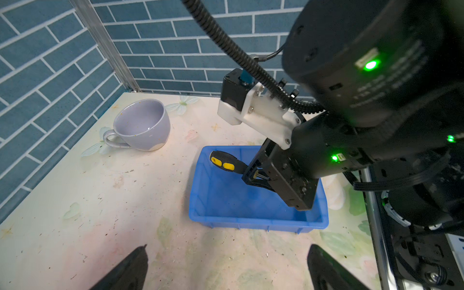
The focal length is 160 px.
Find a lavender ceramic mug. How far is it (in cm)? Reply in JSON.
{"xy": [142, 124], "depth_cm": 42.5}
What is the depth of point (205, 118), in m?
0.452
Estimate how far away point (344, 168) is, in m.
0.130
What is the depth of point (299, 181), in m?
0.157
